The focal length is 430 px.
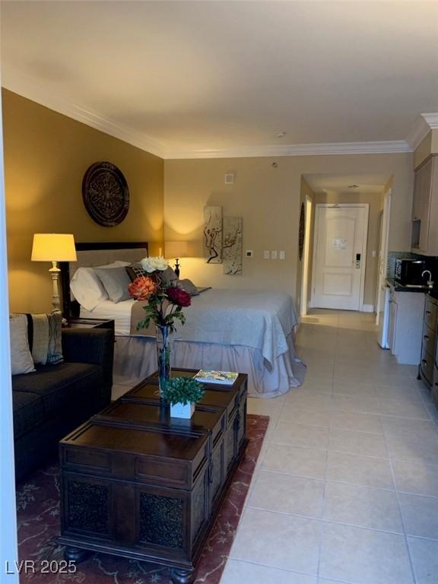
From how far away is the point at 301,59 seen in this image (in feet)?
9.84

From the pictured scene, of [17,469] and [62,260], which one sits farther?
[62,260]

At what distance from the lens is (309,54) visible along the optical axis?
9.55 ft

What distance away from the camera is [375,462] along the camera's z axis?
2.76 meters

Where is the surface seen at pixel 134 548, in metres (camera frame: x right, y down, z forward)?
(-0.35, 1.07, 1.80)

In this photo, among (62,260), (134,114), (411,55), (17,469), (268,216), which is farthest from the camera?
(268,216)

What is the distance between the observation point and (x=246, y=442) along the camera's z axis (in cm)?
289

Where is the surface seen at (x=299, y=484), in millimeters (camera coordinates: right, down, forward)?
(470, 1114, 2506)

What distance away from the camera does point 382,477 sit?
258 cm

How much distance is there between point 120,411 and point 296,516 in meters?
1.05

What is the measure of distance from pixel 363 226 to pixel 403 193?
2813 mm

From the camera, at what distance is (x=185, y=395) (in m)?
2.03

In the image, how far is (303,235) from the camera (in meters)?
6.84

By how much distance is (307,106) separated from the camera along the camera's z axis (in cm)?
407

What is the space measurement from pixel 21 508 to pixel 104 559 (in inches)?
24.6

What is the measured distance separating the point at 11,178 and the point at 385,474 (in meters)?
3.41

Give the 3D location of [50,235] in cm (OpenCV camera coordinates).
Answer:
(-135, -45, 346)

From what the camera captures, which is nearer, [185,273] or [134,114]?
[134,114]

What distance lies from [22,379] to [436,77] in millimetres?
3656

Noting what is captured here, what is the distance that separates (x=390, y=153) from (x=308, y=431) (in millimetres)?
4013

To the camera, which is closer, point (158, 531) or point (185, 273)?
point (158, 531)

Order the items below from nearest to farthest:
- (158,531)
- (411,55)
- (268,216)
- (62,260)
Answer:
(158,531)
(411,55)
(62,260)
(268,216)

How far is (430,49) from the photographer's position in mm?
2838
